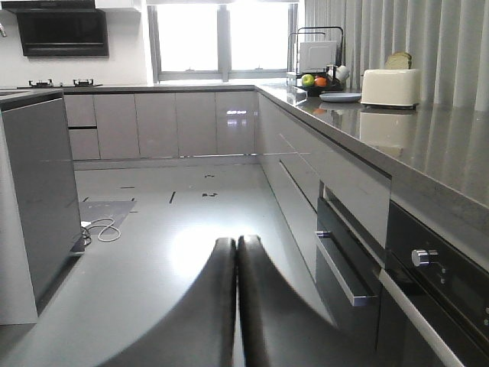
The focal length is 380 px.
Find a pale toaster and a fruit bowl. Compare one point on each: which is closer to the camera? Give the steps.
Pale toaster: pixel (390, 86), depth ≈ 153.3 cm
Fruit bowl: pixel (317, 81), depth ≈ 224.1 cm
Depths: 153.3 < 224.1
Closer to the camera: pale toaster
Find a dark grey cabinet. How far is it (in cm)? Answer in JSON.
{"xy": [34, 199], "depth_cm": 159.0}
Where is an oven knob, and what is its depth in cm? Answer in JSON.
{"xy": [422, 258], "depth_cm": 71.4}
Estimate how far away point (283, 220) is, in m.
2.48
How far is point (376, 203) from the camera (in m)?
0.93
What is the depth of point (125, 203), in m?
2.86
